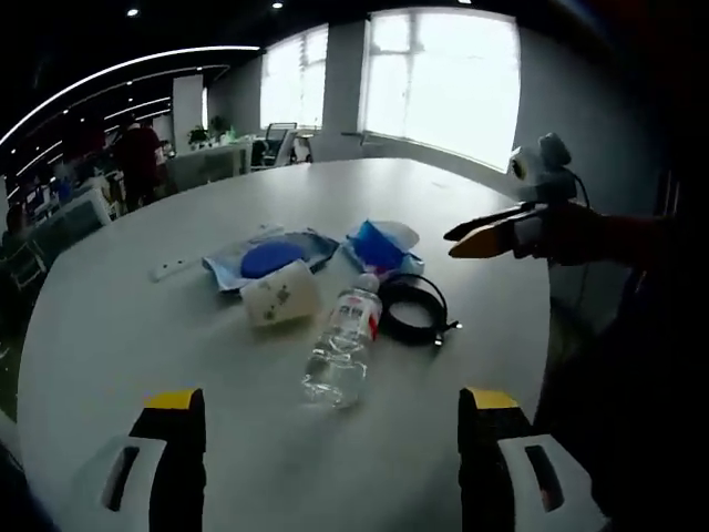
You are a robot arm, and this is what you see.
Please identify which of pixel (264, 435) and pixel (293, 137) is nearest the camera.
Pixel (264, 435)
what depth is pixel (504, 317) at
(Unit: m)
0.315 m
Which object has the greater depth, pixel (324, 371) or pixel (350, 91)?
Pixel (350, 91)
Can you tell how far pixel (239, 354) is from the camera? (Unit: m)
0.256 m
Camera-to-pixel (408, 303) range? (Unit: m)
0.331 m
